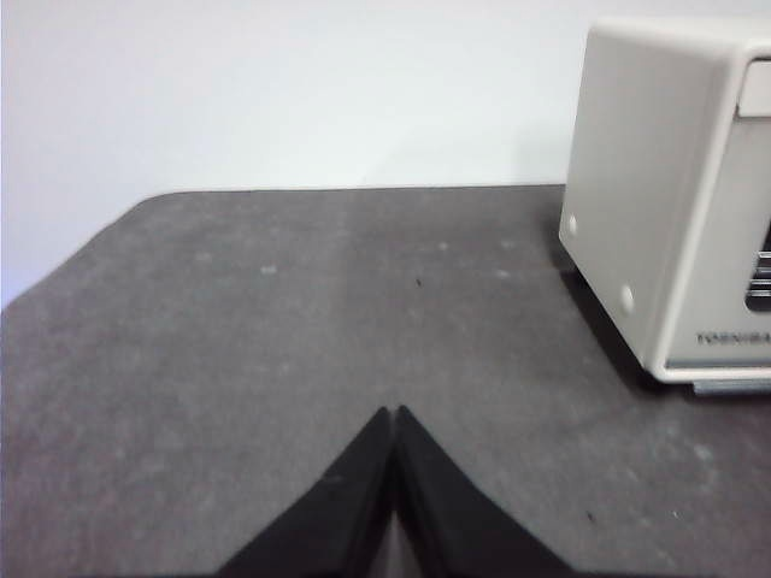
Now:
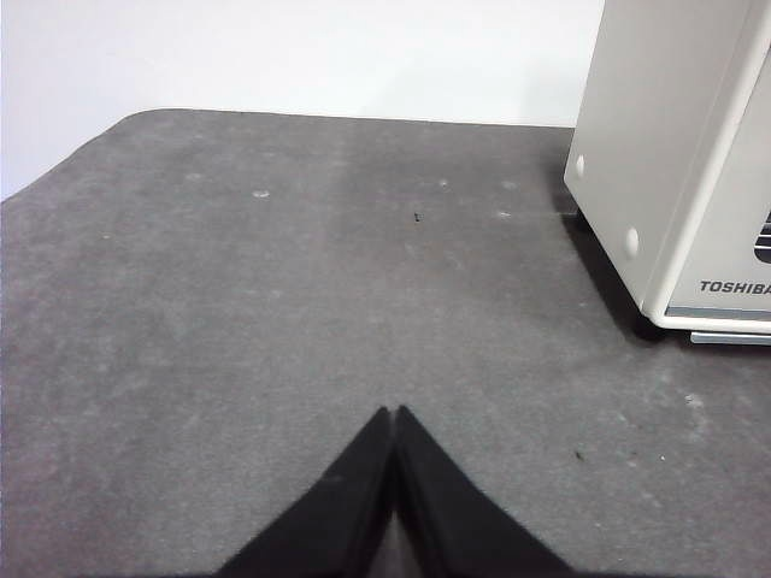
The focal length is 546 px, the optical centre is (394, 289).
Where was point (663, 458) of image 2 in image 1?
[674, 513]
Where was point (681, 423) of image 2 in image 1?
[690, 476]
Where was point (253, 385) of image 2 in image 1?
[266, 463]
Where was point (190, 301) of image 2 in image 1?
[203, 381]
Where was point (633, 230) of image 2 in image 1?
[626, 287]
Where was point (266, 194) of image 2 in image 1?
[274, 269]
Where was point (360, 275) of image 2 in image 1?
[366, 343]
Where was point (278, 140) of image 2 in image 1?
[283, 215]
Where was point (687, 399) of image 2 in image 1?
[695, 451]
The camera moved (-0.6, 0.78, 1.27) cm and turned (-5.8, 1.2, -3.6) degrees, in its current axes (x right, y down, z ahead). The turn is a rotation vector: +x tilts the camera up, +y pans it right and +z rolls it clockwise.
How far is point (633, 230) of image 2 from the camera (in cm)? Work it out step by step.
In image 1: (626, 287)
Lens distortion: small
With the camera's turn undone = (626, 287) rotated by (5.8, -1.2, 3.6) degrees = (615, 246)
Shift in x = 615 − 633 = -18 px
Pixels from centre = 615 − 394 = 221 px
Depth = (focal length × move right − pixels from centre × move ahead) ÷ shift = (546 × (-0.6) − 221 × 1.27) ÷ (-18) = (-327.6 − 280.67) ÷ (-18) = -608.27 ÷ (-18) = 33.8 cm
